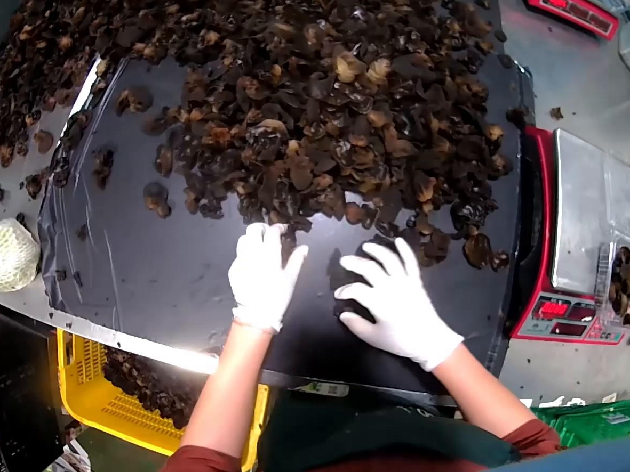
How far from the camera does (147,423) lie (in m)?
0.707

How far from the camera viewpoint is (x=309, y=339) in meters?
0.423

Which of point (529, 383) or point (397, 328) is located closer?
point (397, 328)

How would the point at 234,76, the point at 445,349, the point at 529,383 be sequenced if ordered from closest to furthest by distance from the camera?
the point at 445,349 < the point at 234,76 < the point at 529,383

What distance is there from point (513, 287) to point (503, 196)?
0.140m

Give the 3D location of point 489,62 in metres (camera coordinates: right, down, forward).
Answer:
(0.300, -0.314, 0.456)

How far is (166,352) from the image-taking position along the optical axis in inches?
16.85

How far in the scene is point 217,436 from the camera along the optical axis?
11.90 inches

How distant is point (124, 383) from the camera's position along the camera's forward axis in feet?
2.614

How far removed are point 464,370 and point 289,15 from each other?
0.499 meters

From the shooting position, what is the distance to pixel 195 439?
0.979 feet

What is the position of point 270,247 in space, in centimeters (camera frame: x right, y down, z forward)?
(-5.3, 1.3, 38.3)

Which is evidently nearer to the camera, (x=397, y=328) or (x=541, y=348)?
(x=397, y=328)

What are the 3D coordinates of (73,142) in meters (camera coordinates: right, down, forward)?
(-0.394, -0.169, 0.420)

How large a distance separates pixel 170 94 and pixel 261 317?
1.168ft

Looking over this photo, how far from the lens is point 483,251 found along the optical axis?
426 millimetres

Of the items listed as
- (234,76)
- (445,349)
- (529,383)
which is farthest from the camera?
(529,383)

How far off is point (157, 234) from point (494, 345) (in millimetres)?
526

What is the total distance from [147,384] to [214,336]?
0.542 m

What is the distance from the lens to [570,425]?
0.427 meters

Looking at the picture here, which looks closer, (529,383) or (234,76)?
(234,76)

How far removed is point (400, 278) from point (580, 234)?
0.264 metres

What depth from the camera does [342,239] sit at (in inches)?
16.94
